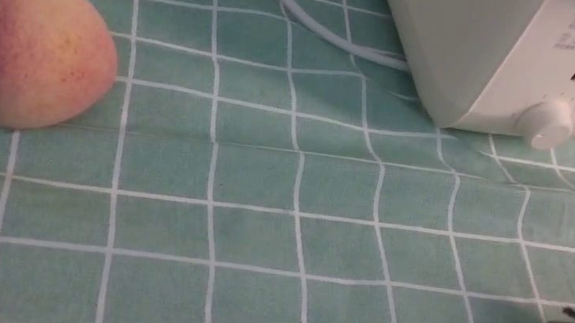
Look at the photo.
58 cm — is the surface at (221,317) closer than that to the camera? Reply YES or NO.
YES
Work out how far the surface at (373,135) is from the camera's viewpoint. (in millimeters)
434 mm
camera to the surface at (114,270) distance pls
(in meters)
0.321 m
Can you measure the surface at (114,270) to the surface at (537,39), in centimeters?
24.3 cm
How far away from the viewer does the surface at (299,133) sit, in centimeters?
41.3 cm
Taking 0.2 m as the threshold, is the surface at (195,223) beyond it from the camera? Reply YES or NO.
YES
